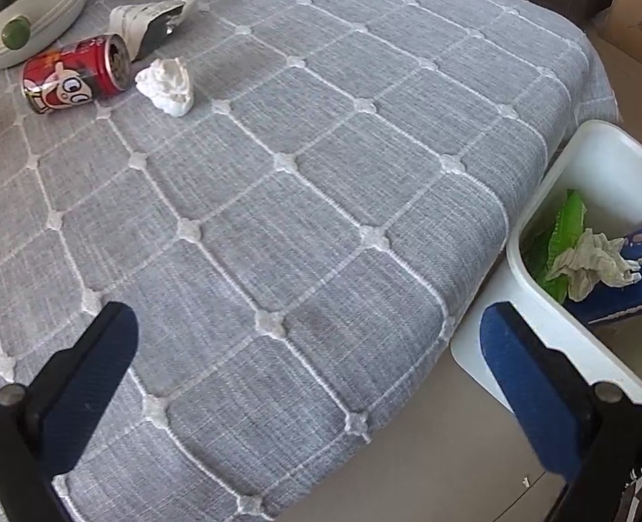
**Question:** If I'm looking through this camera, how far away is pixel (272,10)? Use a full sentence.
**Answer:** From the lens, pixel (272,10) is about 32.6 centimeters away.

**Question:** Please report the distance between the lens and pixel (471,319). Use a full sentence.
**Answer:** Pixel (471,319) appears at a camera distance of 39.4 centimeters.

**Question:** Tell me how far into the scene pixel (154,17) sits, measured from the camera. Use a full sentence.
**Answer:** The distance between the lens and pixel (154,17) is 28.6 centimeters.

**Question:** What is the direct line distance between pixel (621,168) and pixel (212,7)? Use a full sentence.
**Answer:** The 3D distance between pixel (621,168) and pixel (212,7) comes to 45.1 centimeters.

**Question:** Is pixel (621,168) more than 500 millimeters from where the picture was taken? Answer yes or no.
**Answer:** No.

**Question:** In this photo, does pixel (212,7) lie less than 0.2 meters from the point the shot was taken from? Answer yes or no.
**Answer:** No.

